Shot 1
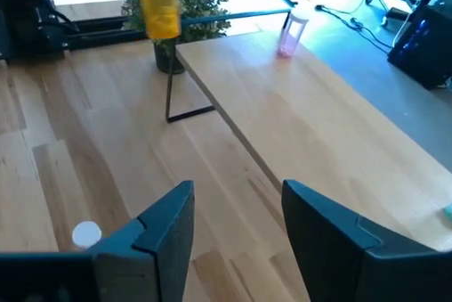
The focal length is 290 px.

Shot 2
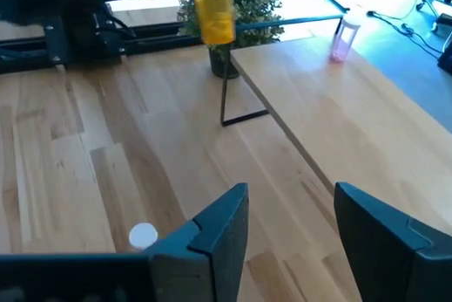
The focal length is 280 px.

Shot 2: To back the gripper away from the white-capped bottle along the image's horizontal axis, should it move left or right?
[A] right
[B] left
A
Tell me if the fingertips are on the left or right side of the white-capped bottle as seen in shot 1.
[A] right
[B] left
A
